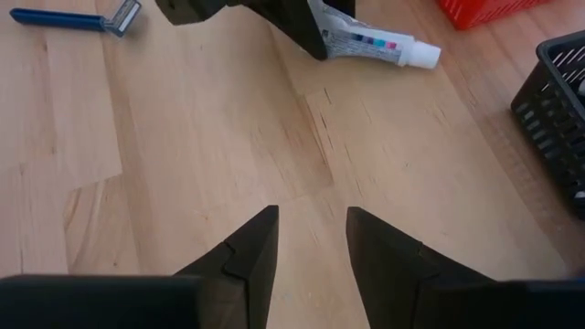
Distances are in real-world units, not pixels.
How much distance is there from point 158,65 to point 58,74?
3.29 inches

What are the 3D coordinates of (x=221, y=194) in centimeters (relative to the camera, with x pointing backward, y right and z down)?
(-20.2, -4.7, 1.9)

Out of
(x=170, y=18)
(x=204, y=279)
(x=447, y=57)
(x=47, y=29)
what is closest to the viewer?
(x=204, y=279)

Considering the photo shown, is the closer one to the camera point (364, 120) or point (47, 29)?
point (364, 120)

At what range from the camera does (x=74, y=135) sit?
0.223 metres

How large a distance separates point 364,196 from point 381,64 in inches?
4.12

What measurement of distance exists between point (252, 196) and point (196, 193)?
0.129ft

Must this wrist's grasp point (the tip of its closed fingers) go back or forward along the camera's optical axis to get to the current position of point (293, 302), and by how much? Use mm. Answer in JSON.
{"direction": "forward", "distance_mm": 70}

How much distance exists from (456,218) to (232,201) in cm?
14.6

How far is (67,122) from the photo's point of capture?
227 millimetres

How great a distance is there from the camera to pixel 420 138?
207mm

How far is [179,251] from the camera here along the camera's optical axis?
0.630 feet

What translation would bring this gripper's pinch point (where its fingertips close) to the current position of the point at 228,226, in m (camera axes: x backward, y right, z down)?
(-0.086, -0.051, 0.021)

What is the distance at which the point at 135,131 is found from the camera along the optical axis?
0.221 metres

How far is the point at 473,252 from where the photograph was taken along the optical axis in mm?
182

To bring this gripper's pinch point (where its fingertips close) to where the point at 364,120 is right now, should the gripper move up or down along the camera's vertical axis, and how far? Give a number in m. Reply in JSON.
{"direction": "up", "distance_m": 0.052}

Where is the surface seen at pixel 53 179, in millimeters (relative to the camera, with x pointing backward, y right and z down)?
(-213, -171, 9)

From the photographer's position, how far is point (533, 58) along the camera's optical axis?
222 millimetres

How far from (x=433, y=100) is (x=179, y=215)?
197 mm

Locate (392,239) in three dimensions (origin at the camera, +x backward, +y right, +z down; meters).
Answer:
(-0.078, 0.027, 0.019)

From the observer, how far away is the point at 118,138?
22.0 centimetres

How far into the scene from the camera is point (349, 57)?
0.231 metres

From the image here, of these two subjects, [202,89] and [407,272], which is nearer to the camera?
[407,272]

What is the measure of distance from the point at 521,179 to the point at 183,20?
230 mm

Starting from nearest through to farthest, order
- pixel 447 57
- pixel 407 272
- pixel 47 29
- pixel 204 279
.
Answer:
pixel 204 279 < pixel 407 272 < pixel 447 57 < pixel 47 29

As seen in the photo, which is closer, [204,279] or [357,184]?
[204,279]

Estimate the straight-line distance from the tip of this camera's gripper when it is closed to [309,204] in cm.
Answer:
8.8
